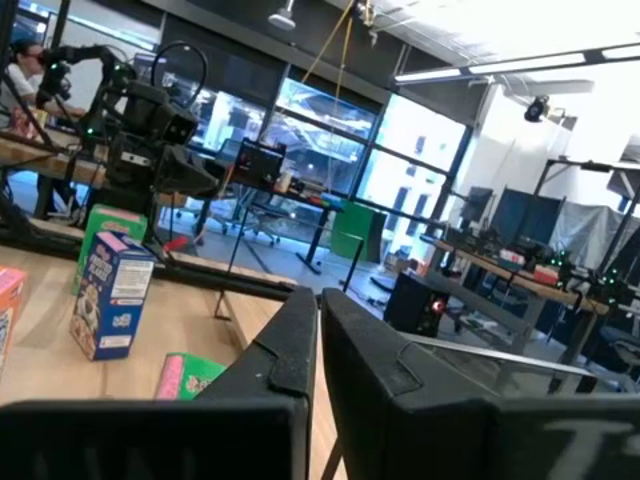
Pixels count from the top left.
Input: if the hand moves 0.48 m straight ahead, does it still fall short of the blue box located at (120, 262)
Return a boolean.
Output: false
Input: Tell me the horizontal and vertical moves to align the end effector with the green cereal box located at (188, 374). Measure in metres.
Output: left 0.073, down 0.124
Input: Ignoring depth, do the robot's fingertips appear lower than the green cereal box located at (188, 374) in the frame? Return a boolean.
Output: false
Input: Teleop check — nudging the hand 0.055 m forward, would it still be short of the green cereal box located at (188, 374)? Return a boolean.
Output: true
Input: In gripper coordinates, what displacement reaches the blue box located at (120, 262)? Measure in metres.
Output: left 0.163, down 0.107, forward 0.267
